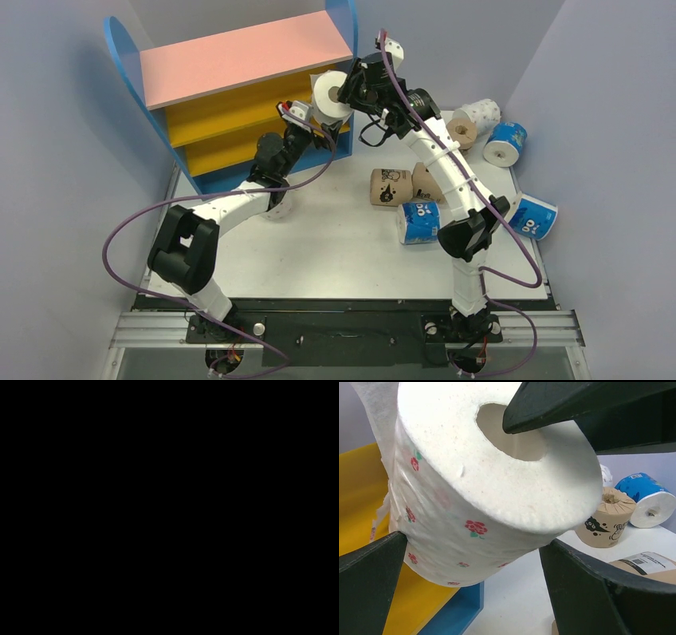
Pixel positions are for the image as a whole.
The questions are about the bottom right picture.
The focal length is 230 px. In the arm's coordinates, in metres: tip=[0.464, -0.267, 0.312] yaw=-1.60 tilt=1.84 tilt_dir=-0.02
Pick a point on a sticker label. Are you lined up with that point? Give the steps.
Sticker label: pixel (652, 562)
Where the gripper would land if it went straight down: (470, 537)
Gap right in the image ≈ 0.301 m
Gap up in the image ≈ 0.157 m (as if seen from straight overhead; perspective puts the point's pixel below the landing spot)
Image right, in the arm's axes = (cos(yaw), sin(yaw)) = (cos(-1.60), sin(-1.60)) = (-0.029, -1.000)
Image up, in the arm's axes = (-sin(yaw), cos(yaw)) = (1.000, -0.029)
Move = gap right × image right + gap up × image up = 0.301 × (-0.029, -1.000) + 0.157 × (1.000, -0.029) = (0.148, -0.306) m
Goal = tip + move = (0.464, -0.267) + (0.148, -0.306) = (0.612, -0.573) m
Distance to move = √(0.148² + (-0.306)²) = 0.340 m
Lined up (within 0.02 m)? 0.340 ≥ 0.02, so no
